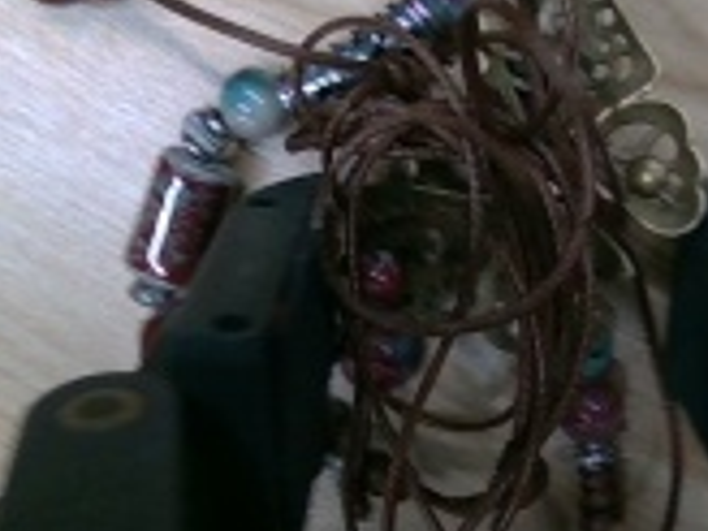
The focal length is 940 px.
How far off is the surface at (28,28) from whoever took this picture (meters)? 0.117 meters
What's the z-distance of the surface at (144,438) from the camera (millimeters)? 67 millimeters
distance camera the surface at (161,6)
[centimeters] 11.3 centimeters
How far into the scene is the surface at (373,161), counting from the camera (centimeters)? 8.7 centimeters
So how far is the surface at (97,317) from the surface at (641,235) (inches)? 2.8 inches
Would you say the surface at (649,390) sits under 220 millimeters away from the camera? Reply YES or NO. YES
